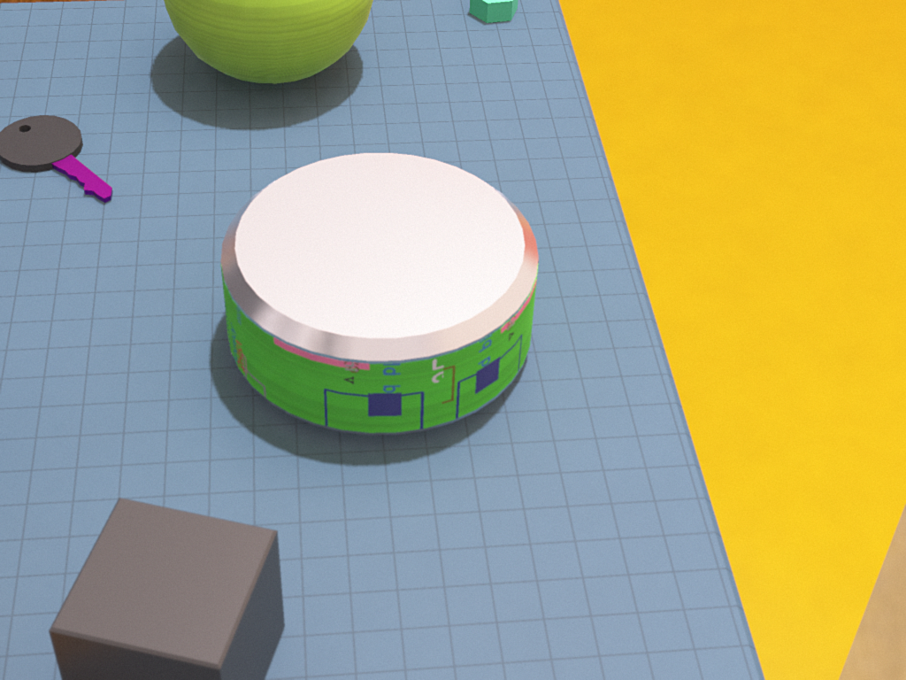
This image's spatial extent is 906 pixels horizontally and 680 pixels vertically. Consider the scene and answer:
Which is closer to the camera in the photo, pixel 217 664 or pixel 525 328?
pixel 217 664

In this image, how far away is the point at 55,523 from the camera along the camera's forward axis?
1.182 ft

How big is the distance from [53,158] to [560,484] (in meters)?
0.201

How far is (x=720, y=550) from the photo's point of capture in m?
0.361

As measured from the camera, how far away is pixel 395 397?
1.216 ft

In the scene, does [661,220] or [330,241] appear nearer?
[330,241]

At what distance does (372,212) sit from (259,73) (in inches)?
4.19

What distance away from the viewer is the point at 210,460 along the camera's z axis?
37.7 centimetres

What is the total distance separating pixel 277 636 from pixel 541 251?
0.158 metres

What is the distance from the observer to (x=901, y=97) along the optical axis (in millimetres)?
1923

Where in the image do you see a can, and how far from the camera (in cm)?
(379, 293), 37.4 cm

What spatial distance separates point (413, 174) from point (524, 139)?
84 mm

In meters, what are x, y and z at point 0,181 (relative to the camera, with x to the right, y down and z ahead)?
(-0.142, -0.050, 0.458)

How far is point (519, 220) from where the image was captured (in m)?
0.398

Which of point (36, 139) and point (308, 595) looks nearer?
point (308, 595)

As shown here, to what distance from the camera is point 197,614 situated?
0.298m

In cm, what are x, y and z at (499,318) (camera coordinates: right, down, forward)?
(1.2, -0.6, 37.3)

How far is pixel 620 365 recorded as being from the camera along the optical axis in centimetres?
40.8
